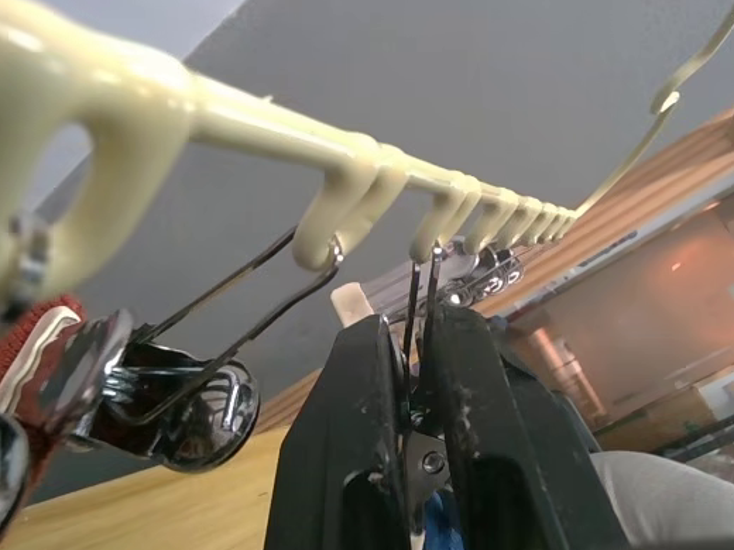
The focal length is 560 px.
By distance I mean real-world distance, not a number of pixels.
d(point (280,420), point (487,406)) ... 0.491 m
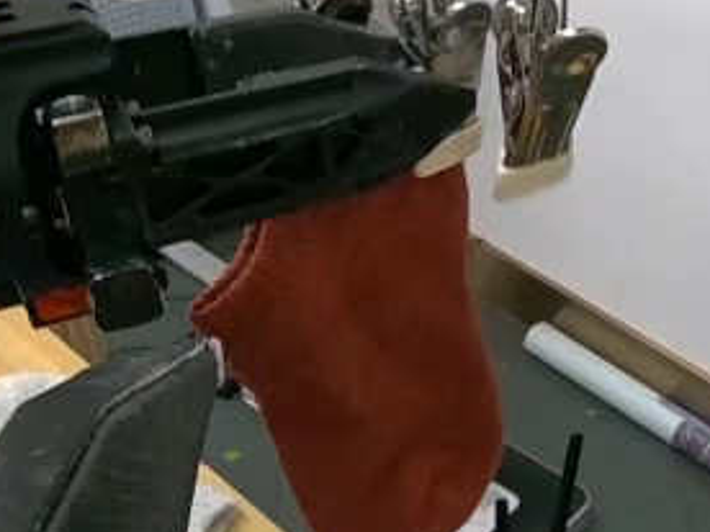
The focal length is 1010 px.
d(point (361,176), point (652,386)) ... 1.133 m
